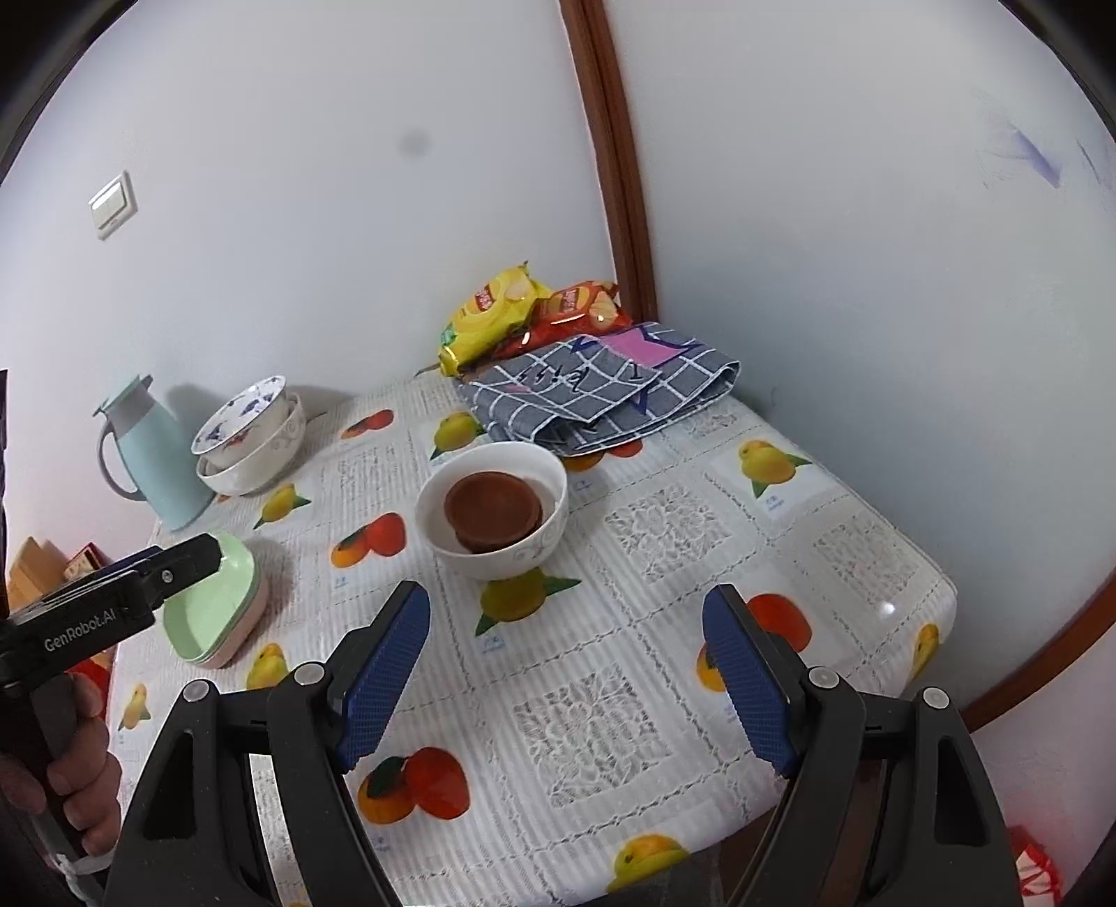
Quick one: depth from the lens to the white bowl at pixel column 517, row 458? 36.2 centimetres
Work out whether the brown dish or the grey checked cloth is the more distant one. the grey checked cloth
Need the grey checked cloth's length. 27.0 centimetres
